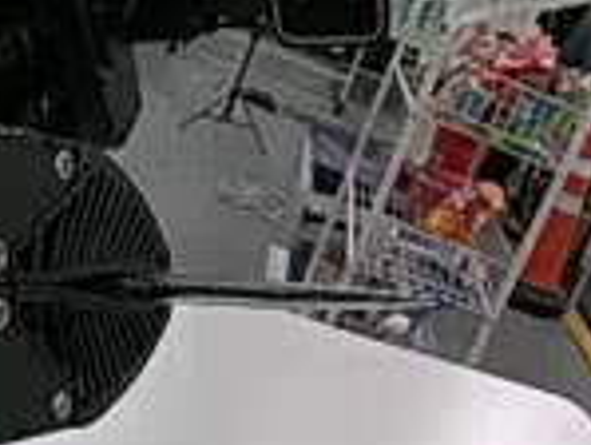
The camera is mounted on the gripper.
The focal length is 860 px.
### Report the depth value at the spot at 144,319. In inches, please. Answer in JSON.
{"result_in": 8.5}

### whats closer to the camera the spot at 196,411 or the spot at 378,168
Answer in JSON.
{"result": "spot at 196,411"}

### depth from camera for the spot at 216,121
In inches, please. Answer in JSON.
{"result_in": 183.3}

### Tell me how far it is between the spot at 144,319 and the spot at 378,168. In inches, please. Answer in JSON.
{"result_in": 73.4}

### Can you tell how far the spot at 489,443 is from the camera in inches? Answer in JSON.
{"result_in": 30.2}

